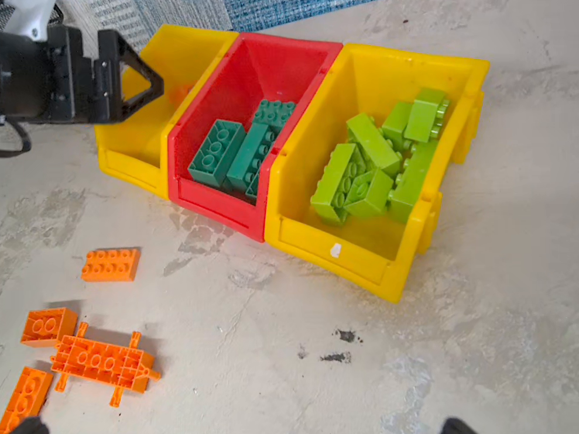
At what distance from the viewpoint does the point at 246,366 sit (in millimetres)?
329

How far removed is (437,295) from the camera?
32.3 centimetres

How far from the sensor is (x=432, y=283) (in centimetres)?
32.9

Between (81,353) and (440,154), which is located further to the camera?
(81,353)

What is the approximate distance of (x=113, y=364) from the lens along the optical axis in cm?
33.3

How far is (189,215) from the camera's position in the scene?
423 millimetres

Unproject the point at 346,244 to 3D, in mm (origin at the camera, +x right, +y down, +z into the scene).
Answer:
(42, 20, 311)

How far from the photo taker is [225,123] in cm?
40.6

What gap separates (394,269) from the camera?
29.1 centimetres

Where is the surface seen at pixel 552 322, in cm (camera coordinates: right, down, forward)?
(18.0, 6.9, 29.8)

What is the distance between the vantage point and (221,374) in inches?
13.01

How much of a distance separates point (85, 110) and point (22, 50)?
0.183 feet

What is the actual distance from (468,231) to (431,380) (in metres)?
0.12

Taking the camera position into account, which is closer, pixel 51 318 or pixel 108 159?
pixel 51 318

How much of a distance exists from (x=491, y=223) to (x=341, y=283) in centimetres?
12.8

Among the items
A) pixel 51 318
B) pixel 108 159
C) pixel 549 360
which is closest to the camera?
pixel 549 360

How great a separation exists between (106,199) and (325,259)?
0.30 meters

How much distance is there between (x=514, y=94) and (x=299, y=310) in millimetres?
275

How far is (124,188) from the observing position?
1.538ft

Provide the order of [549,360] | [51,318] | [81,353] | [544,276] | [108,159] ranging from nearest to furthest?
[549,360]
[544,276]
[81,353]
[51,318]
[108,159]

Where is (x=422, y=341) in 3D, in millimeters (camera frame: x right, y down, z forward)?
(98, 88, 309)

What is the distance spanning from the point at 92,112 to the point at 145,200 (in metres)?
0.16

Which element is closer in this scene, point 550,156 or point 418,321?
point 418,321
